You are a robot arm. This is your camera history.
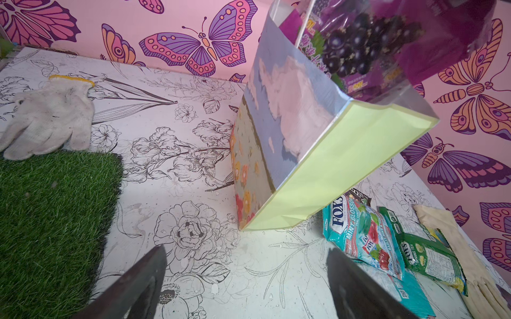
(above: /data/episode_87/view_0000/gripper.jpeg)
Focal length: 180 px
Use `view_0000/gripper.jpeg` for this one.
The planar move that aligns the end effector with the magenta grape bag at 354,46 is 11cm right and 10cm up.
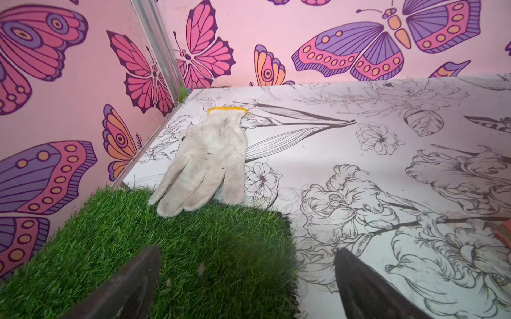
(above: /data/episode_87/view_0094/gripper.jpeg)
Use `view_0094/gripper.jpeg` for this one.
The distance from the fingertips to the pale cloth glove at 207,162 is 18cm.
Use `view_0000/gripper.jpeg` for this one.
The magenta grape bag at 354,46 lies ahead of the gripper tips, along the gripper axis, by 14cm.
